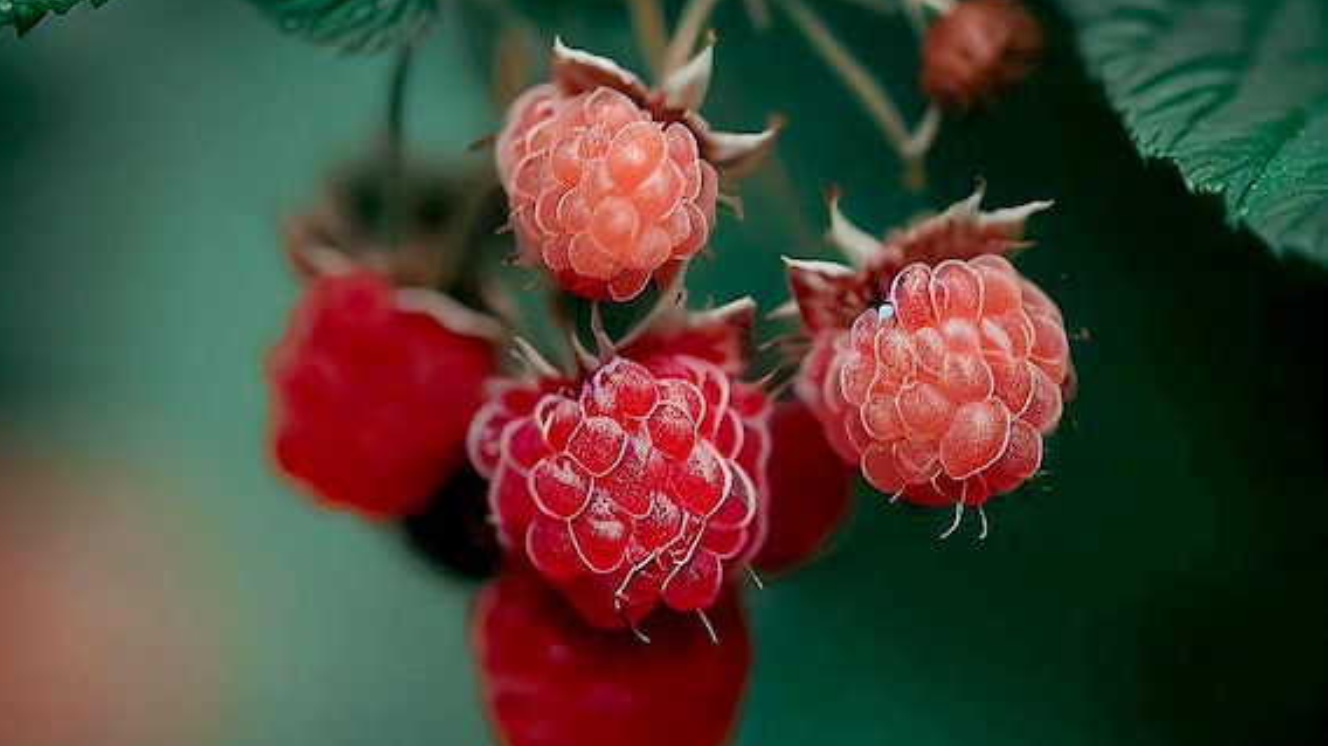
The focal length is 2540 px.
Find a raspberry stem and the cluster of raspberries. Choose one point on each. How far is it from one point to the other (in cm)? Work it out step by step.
Raspberry stem: pixel (859, 83), depth ≈ 16.1 cm
Cluster of raspberries: pixel (655, 422), depth ≈ 14.4 cm
Offset in the image plane ≈ 2.6 cm
Depth offset = 16.1 − 14.4 = 1.7 cm
Straight-line distance = √(offset in the image plane² + depth offset²) = √(2.6² + 1.7²) = 3.1 cm
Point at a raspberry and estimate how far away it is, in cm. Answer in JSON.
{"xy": [630, 482], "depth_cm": 14.3}
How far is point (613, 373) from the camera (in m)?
0.146
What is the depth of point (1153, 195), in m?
0.189
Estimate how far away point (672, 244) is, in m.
0.142
